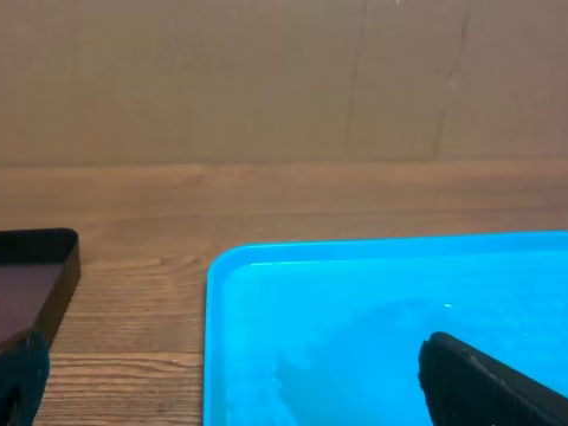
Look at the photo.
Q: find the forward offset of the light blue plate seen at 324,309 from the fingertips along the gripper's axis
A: 19.1 centimetres
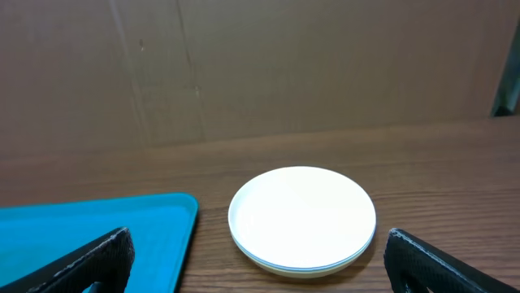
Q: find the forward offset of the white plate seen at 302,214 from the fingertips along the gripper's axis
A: 21.6 centimetres
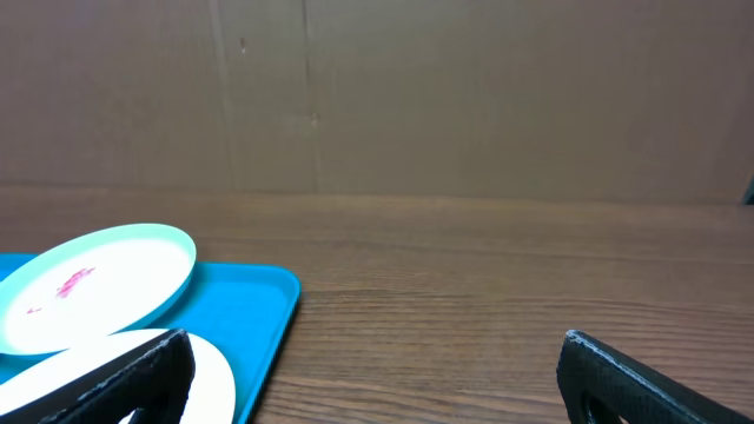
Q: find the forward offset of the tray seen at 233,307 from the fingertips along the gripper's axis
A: 23.2 centimetres
